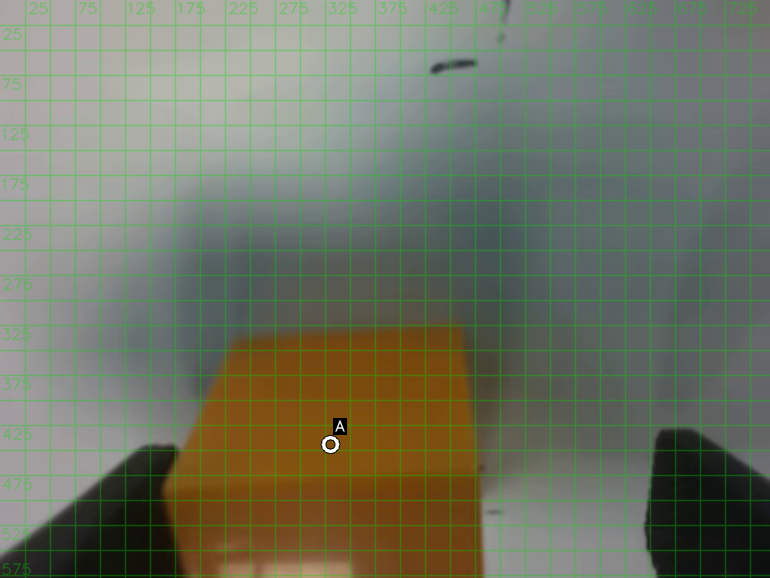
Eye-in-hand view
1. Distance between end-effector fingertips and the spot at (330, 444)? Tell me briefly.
2.6 centimetres, roughly.
